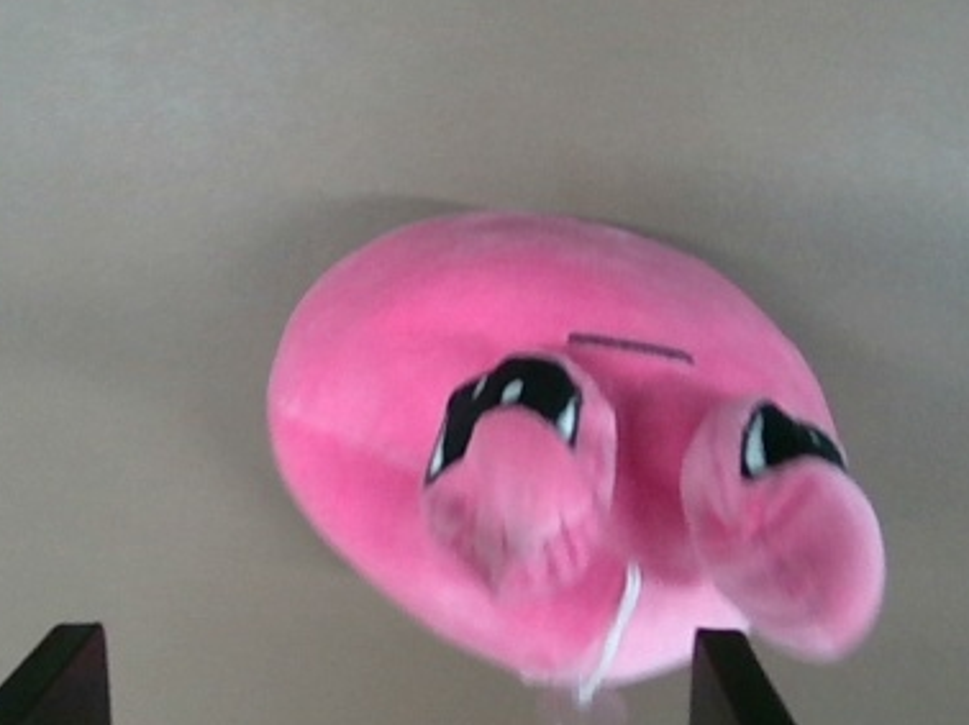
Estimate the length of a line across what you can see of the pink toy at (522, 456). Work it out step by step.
True size ≈ 16.7 cm
Edge pixels: (294, 494), (825, 406)
Apparent size = √((825 − 294)² + (494 − 406)²) = 538 px
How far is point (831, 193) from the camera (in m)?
0.39
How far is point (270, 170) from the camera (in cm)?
38.6
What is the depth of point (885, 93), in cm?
38.6
